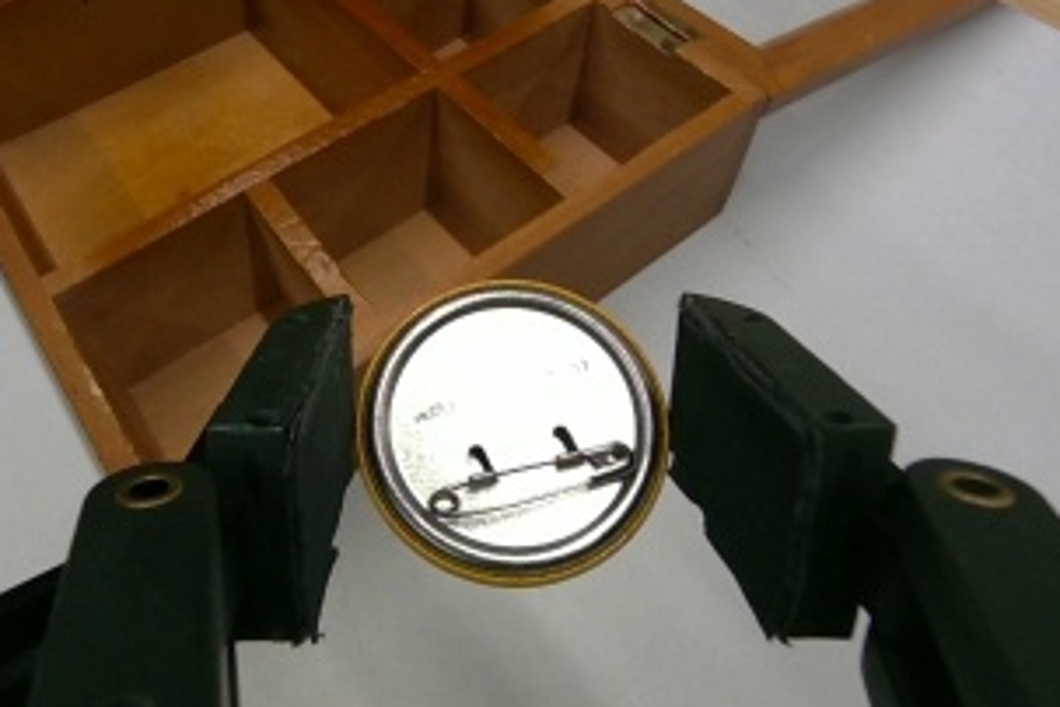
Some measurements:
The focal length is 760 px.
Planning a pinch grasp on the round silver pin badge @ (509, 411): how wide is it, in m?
0.036 m
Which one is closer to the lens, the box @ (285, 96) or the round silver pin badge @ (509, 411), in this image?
the round silver pin badge
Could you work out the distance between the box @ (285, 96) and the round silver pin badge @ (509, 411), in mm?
232 mm
